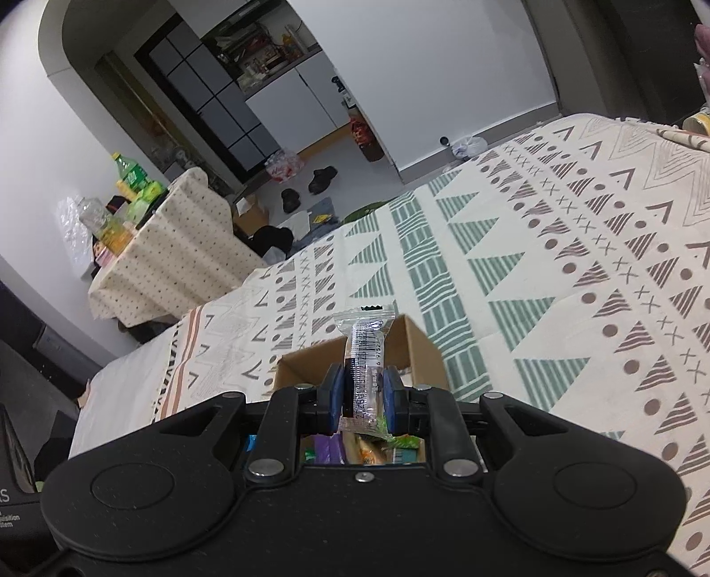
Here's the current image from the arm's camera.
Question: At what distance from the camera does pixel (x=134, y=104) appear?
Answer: 228.1 centimetres from the camera.

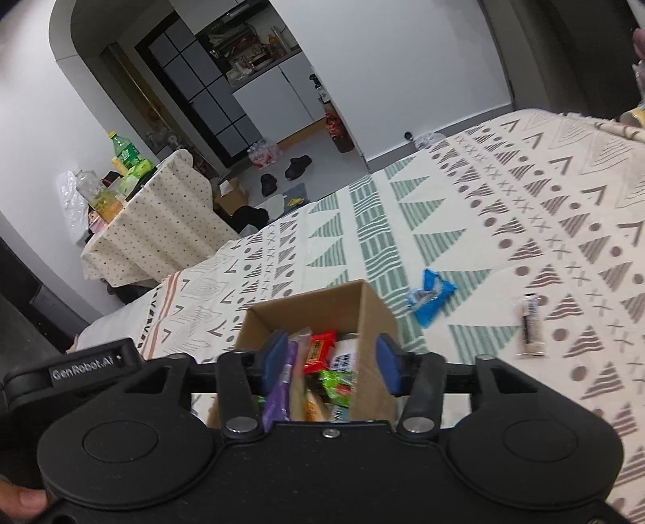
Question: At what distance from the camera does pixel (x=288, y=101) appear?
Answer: 236.4 centimetres from the camera.

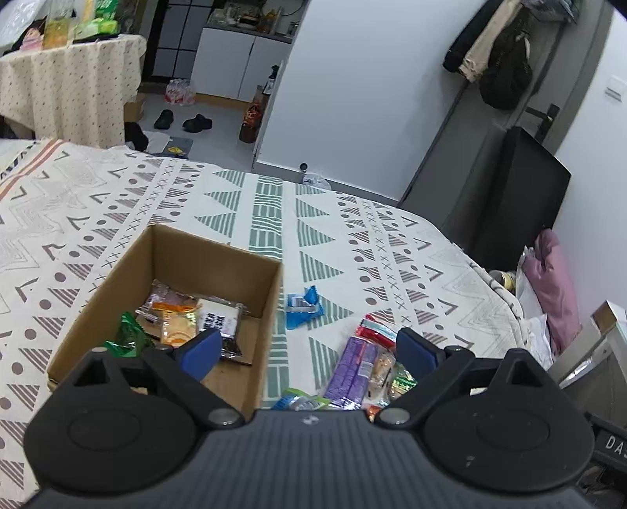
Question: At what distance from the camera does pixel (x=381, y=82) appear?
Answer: 126.0 centimetres from the camera.

